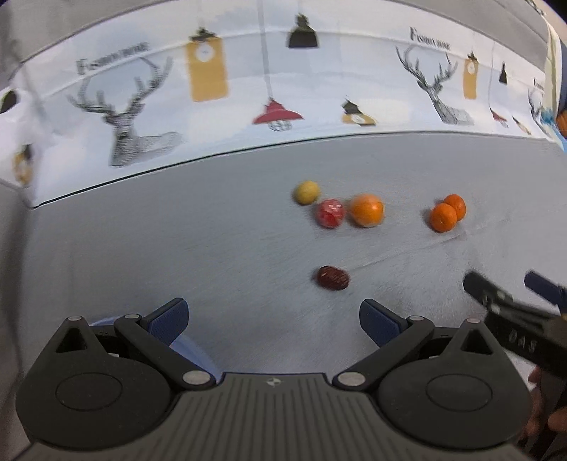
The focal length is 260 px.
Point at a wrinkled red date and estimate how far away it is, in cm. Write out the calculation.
Location: (331, 277)
Edge pixels: (317, 273), (349, 283)
Size in pixels = √((349 - 317)² + (283 - 273)²) = 34 px
Physical size ≈ 3.2 cm
Distance from the camera = focal length · physical size / size in pixels = 260 · 3.2 / 34 = 24.5 cm
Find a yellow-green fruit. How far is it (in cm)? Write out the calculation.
Location: (306, 194)
Edge pixels: (294, 199), (318, 187)
Size in pixels = √((318 - 294)² + (199 - 187)²) = 27 px
Physical size ≈ 3.1 cm
Distance from the camera = focal length · physical size / size in pixels = 260 · 3.1 / 27 = 29.9 cm
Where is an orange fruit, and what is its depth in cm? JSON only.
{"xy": [443, 215], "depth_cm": 27.6}
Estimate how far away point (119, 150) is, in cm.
35.2
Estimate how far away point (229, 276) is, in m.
0.261
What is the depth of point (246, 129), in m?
0.375
